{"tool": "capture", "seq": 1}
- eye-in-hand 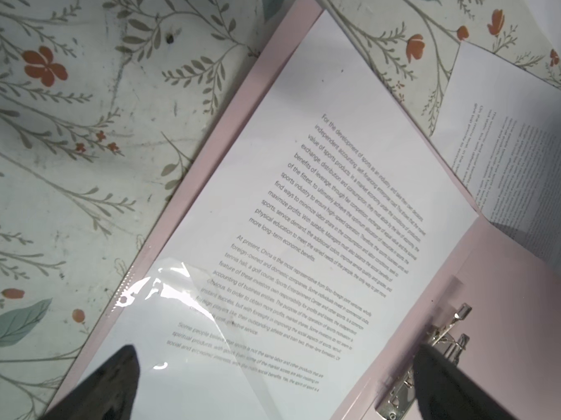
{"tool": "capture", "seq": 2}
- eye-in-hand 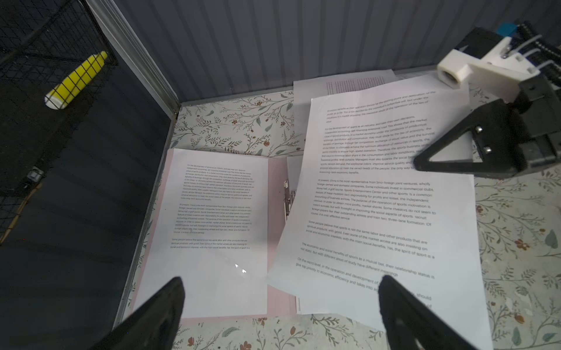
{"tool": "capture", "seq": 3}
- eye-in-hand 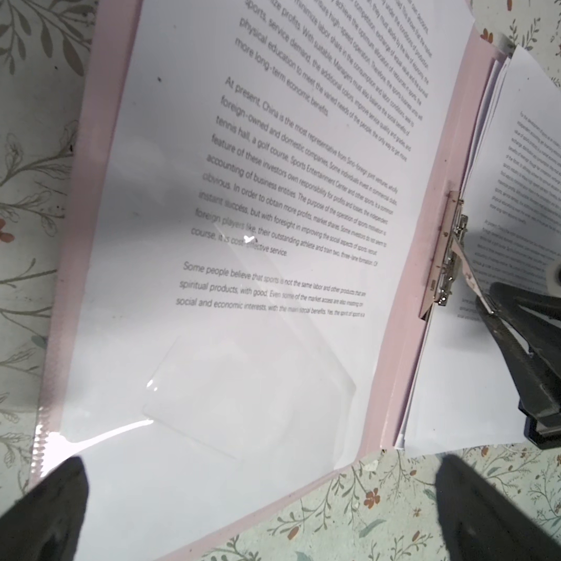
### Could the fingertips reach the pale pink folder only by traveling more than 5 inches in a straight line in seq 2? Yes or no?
yes

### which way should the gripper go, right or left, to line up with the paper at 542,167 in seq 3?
right

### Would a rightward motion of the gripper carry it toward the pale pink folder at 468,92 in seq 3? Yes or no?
yes

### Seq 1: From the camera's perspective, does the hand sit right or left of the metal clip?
left

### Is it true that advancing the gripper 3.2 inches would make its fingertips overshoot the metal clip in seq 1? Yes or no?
no

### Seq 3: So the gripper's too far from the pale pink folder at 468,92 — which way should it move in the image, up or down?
up

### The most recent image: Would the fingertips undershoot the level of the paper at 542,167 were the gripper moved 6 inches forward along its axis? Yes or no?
yes

